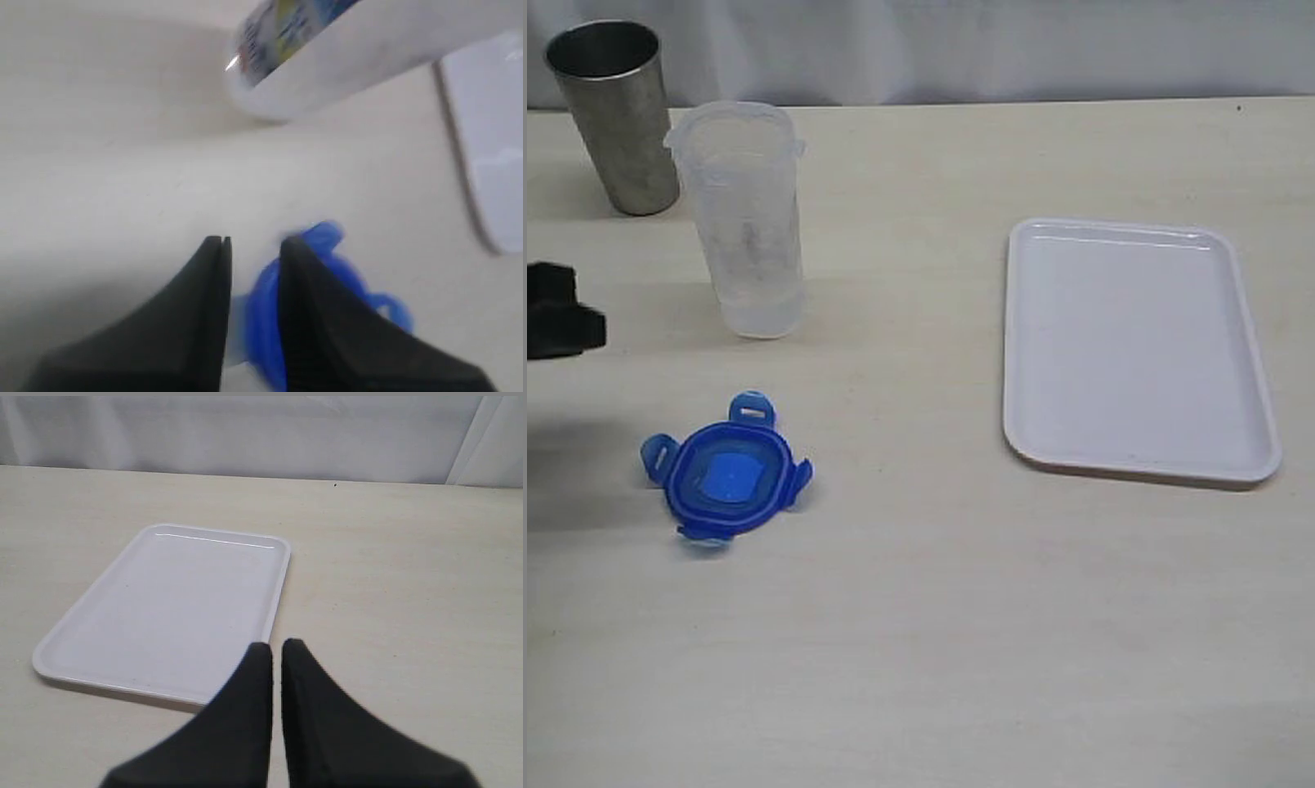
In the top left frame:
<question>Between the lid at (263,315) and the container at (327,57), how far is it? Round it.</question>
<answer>around 14 cm</answer>
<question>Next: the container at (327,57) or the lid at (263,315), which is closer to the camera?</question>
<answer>the container</answer>
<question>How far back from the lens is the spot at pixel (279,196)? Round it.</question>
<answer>around 26 cm</answer>
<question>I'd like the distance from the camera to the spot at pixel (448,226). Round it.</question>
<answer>around 36 cm</answer>
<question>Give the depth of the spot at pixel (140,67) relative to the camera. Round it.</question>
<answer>around 23 cm</answer>
